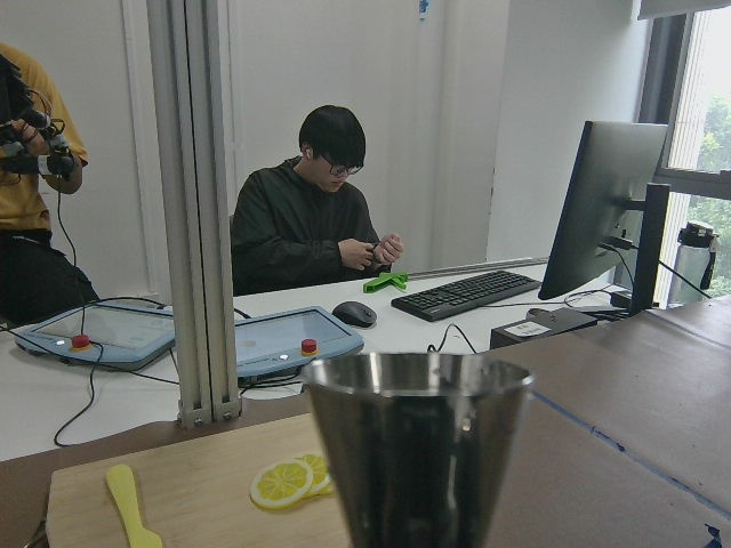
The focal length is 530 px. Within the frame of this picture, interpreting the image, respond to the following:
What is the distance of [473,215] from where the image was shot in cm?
248.3

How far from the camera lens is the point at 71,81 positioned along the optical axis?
206.9 centimetres

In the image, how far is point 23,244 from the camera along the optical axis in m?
1.35

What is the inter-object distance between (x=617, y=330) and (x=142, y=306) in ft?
3.23

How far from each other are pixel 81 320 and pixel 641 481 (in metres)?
1.03

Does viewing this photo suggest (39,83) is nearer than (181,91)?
No

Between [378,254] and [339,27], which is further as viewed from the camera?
[339,27]

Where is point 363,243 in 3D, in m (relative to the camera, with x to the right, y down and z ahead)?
(-0.007, -0.100, 1.592)

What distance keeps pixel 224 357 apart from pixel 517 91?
207.5cm

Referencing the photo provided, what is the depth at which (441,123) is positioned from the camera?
101.41 inches

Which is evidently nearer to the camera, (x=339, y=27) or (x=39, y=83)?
(x=39, y=83)

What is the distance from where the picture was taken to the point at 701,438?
2.021 feet

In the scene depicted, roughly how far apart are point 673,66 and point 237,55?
211.2cm

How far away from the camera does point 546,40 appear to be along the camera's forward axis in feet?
7.51

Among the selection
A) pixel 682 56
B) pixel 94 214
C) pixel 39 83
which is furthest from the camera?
pixel 682 56

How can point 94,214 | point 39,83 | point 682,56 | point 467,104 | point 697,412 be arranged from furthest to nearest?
1. point 682,56
2. point 467,104
3. point 94,214
4. point 39,83
5. point 697,412

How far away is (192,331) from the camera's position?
0.57 meters

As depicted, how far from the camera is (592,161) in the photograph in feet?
2.92

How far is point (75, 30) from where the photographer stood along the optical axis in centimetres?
203.2

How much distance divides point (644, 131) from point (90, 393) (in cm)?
112.4

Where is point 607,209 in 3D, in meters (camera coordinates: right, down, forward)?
(0.463, -0.130, 1.020)

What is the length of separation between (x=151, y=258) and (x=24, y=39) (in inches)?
37.82

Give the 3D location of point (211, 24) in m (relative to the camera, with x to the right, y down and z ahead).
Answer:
(-0.147, -0.240, 0.504)
